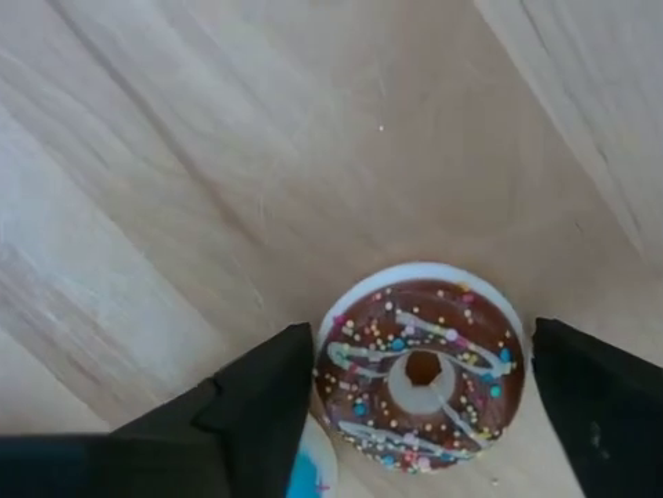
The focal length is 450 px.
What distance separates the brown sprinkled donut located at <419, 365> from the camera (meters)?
0.098 meters
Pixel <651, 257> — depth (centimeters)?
9.7 centimeters
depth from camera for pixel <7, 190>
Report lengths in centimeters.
11.4 centimeters
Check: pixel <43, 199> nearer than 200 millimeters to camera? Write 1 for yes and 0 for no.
1
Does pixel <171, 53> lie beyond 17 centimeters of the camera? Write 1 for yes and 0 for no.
0
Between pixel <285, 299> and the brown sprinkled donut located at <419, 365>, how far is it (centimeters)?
3.7 centimeters
